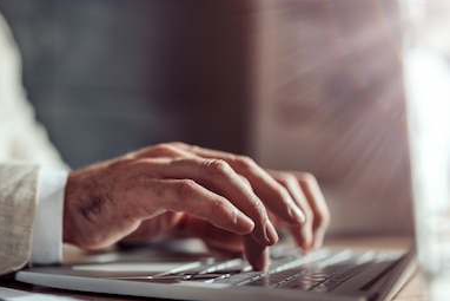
Guess how far the laptop keyboard at (290, 270) is from the lens. Answer in meters.
Answer:
about 0.665 m
How much distance separates the camera from the shirt cuff at (48, 217)? Answer in meters.
Answer:
about 0.678 m
How far is the laptop at (238, 280) from me, looking through this camera? Answer in meters.
Answer:
about 0.609 m
Is it more than 1.1 m from the camera to the spot at (104, 213)?
Answer:
no
Is the spot at (225, 203) less than 0.4 m out from the lens?
Answer:
no
What depth does the camera see the spot at (242, 203) at? Answer in meters.
Answer:
about 0.625 m
